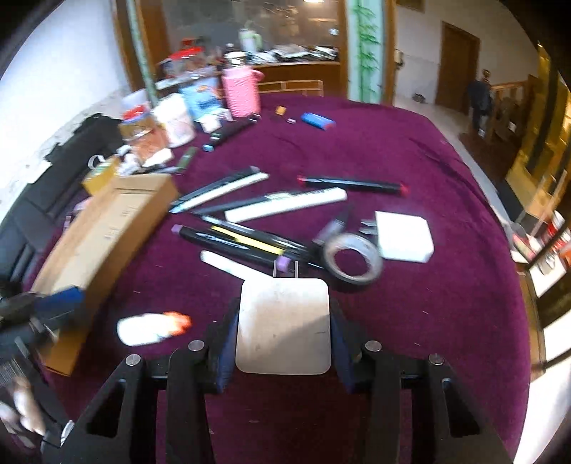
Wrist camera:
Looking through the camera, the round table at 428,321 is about 0.161 meters away.
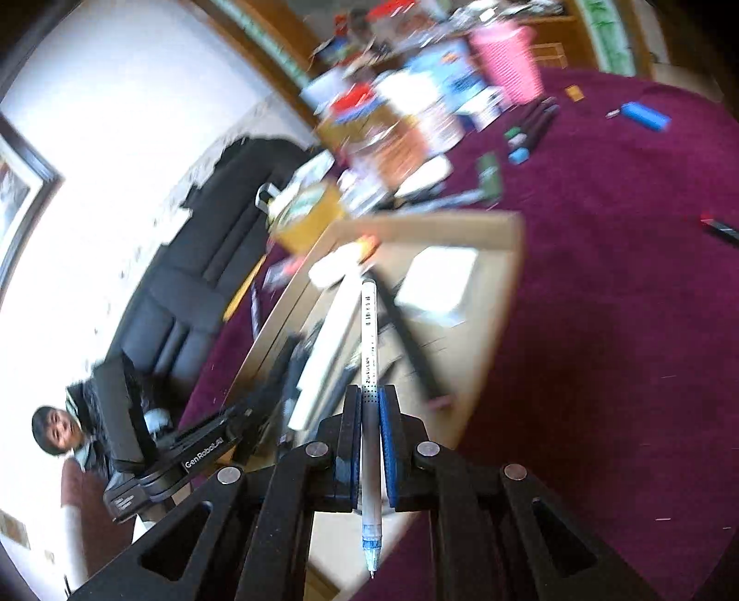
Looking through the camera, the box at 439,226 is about 0.215 meters away.
